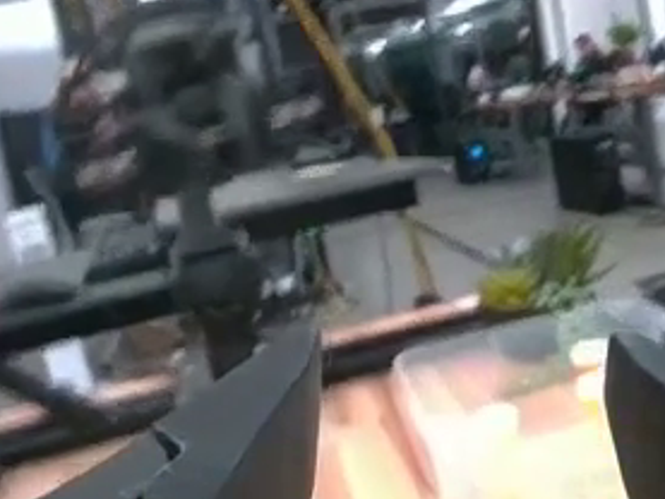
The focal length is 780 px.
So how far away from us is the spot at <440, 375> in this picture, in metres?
0.643
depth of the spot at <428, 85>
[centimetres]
534.6
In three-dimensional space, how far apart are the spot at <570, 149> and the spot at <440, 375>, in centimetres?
467.6
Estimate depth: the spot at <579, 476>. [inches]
18.2
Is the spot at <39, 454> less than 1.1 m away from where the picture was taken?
Yes
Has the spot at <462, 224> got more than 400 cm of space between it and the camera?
Yes
